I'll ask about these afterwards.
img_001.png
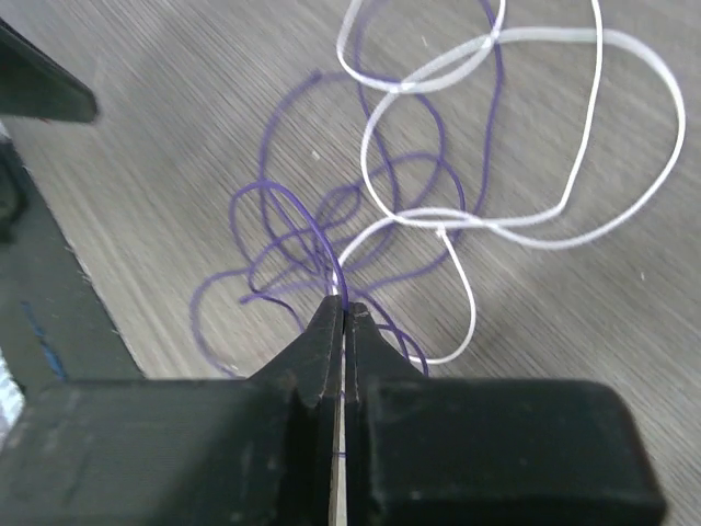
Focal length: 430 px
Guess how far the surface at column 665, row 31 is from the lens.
6.7 inches
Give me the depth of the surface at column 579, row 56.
7.1 inches
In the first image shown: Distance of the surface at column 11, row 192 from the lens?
13.0 inches
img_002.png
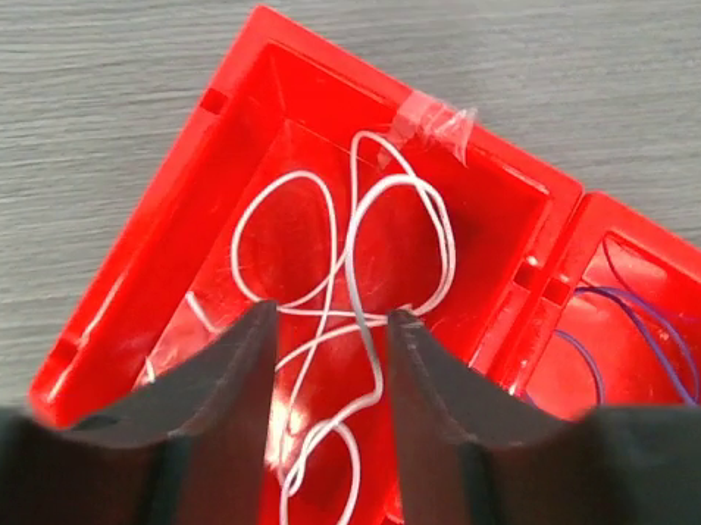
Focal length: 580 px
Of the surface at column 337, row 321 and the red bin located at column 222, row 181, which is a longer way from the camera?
the surface at column 337, row 321
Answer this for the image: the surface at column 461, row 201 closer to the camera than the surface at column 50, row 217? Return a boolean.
true
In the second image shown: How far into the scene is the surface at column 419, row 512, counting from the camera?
3.6 inches
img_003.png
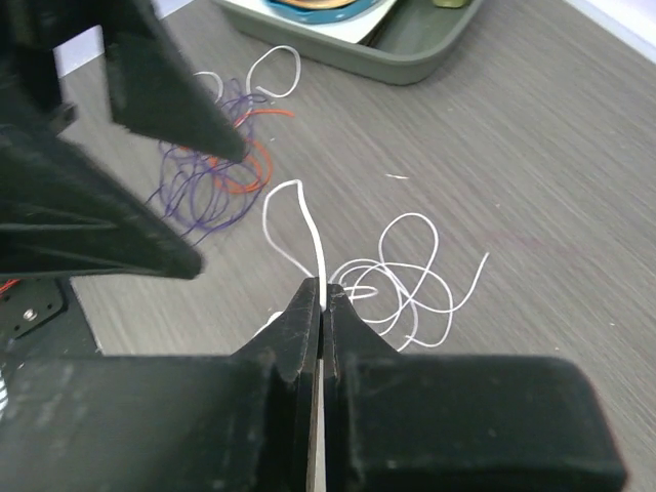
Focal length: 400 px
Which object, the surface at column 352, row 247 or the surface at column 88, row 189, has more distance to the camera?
the surface at column 352, row 247
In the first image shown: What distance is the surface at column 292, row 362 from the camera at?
3.5 inches
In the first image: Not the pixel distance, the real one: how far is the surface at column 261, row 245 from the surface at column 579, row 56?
7.0 inches
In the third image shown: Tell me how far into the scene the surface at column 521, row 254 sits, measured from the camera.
15.9 inches
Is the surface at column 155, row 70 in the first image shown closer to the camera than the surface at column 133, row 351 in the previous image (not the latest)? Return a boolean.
false
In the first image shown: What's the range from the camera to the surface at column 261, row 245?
9.4 inches
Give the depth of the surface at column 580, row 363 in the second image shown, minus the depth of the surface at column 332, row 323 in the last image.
6.0 inches
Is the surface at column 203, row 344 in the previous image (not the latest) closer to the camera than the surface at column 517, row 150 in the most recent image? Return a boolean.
true
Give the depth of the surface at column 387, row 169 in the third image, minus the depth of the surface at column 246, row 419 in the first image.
16.7 inches
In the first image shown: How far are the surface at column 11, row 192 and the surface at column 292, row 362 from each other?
14.0 inches
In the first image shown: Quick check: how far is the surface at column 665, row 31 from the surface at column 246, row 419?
8.5 inches
